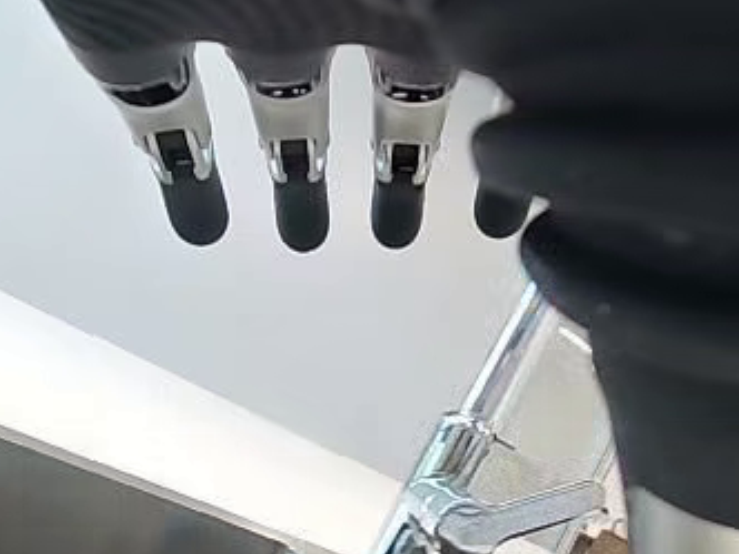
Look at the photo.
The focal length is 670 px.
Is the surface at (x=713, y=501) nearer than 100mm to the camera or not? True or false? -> true
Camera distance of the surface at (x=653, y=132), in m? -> 0.053m
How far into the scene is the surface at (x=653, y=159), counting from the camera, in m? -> 0.054m
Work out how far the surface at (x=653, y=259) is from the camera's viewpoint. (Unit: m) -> 0.062m
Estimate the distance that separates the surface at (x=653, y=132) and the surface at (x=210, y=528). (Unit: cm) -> 40.3cm
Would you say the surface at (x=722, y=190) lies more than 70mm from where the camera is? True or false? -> false
